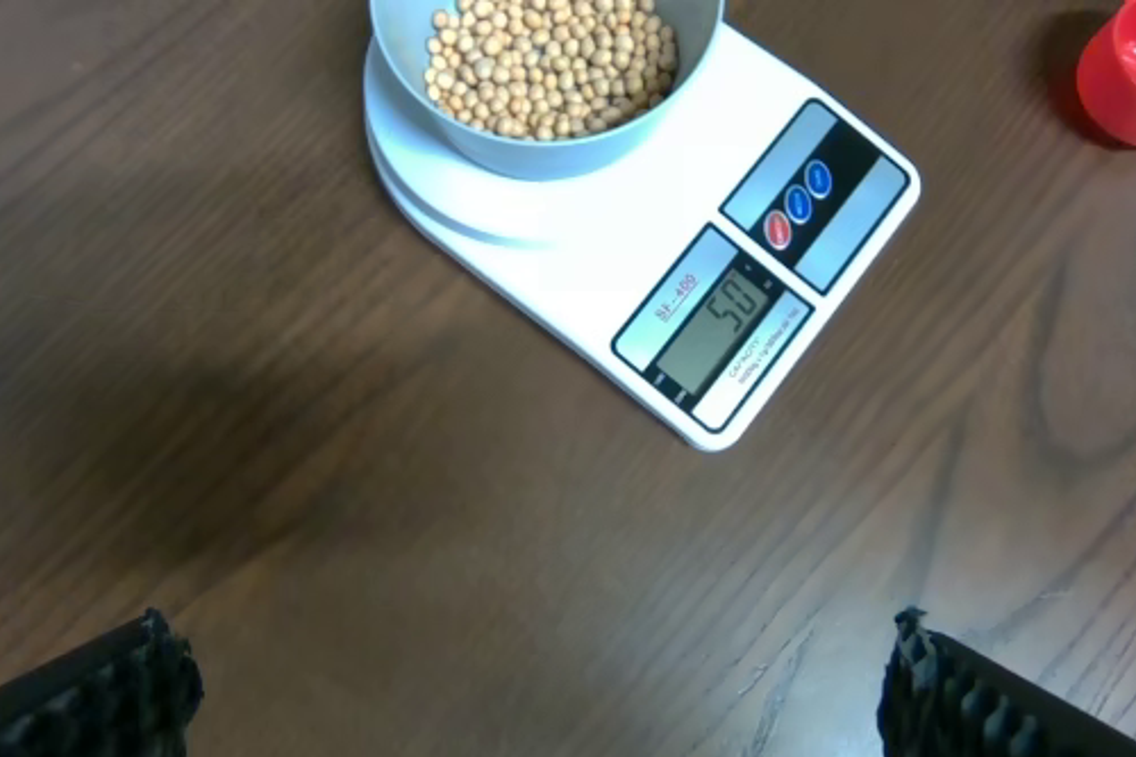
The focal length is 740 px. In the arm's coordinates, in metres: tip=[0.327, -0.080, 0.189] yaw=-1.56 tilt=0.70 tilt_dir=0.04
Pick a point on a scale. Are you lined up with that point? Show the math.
Scale: at (682, 258)
Going straight down, the gripper lands at: (551, 618)
Gap right in the picture ≈ 0.052 m
Gap up in the picture ≈ 0.139 m
Picture right, in the arm's axes = (cos(yaw), sin(yaw)) = (cos(-1.56), sin(-1.56)) = (0.011, -1.000)
Picture up, in the arm's axes = (-sin(yaw), cos(yaw)) = (1.000, 0.011)
Move = gap right × picture right + gap up × picture up = 0.052 × (0.011, -1.000) + 0.139 × (1.000, 0.011) = (0.140, -0.050) m
New position = tip + move = (0.327, -0.080) + (0.140, -0.050) = (0.467, -0.130) m
Length of the move = √(0.140² + (-0.050)²) = 0.149 m
Lined up (within 0.02 m)? 0.149 ≥ 0.02, so no
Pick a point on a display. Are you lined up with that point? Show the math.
Display: at (723, 321)
Going straight down, the gripper lands at: (551, 618)
Gap right in the picture ≈ 0.067 m
Gap up in the picture ≈ 0.114 m
Picture right, in the arm's axes = (cos(yaw), sin(yaw)) = (cos(-1.56), sin(-1.56)) = (0.011, -1.000)
Picture up, in the arm's axes = (-sin(yaw), cos(yaw)) = (1.000, 0.011)
Move = gap right × picture right + gap up × picture up = 0.067 × (0.011, -1.000) + 0.114 × (1.000, 0.011) = (0.115, -0.066) m
New position = tip + move = (0.327, -0.080) + (0.115, -0.066) = (0.442, -0.146) m
Length of the move = √(0.115² + (-0.066)²) = 0.133 m
Lined up (within 0.02 m)? 0.133 ≥ 0.02, so no
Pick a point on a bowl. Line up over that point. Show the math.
Bowl: at (516, 157)
Going straight down, the gripper lands at: (551, 618)
Gap right in the picture ≈ -0.012 m
Gap up in the picture ≈ 0.154 m
Picture right, in the arm's axes = (cos(yaw), sin(yaw)) = (cos(-1.56), sin(-1.56)) = (0.011, -1.000)
Picture up, in the arm's axes = (-sin(yaw), cos(yaw)) = (1.000, 0.011)
Move = gap right × picture right + gap up × picture up = -0.012 × (0.011, -1.000) + 0.154 × (1.000, 0.011) = (0.154, 0.014) m
New position = tip + move = (0.327, -0.080) + (0.154, 0.014) = (0.481, -0.066) m
Length of the move = √(0.154² + 0.014²) = 0.155 m
Lined up before the move (within 0.02 m)? 0.155 ≥ 0.02, so no
